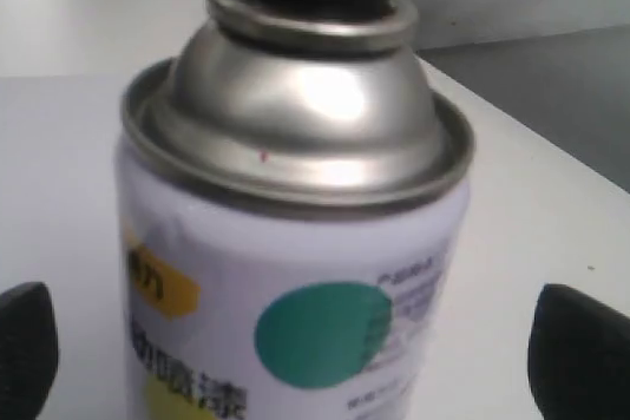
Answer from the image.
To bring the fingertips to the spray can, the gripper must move 1 mm to the left, 50 mm up and 27 mm back.
